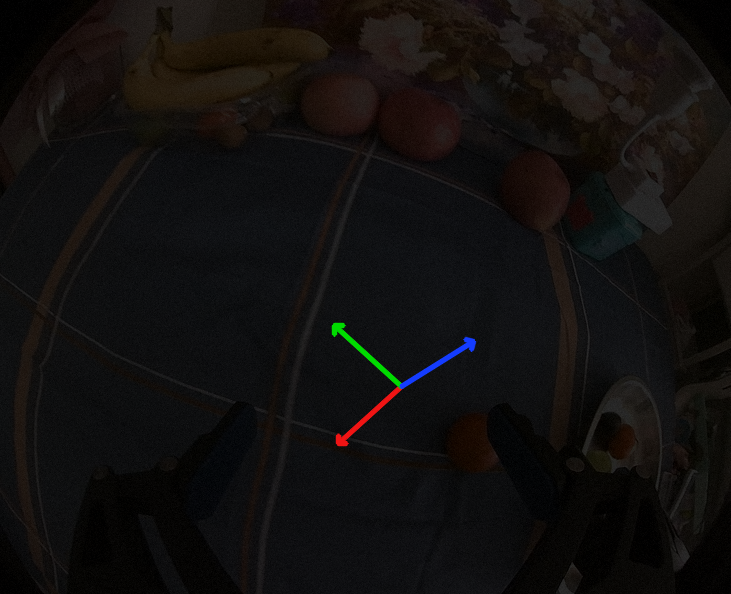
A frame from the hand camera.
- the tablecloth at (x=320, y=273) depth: 7 inches
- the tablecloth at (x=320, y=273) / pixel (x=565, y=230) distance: 12 inches
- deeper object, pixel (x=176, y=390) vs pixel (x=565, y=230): pixel (x=565, y=230)
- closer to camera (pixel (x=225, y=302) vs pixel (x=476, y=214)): pixel (x=225, y=302)
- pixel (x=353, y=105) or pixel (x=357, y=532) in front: pixel (x=357, y=532)
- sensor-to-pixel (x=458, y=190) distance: 9 inches
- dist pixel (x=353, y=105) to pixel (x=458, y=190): 5 inches
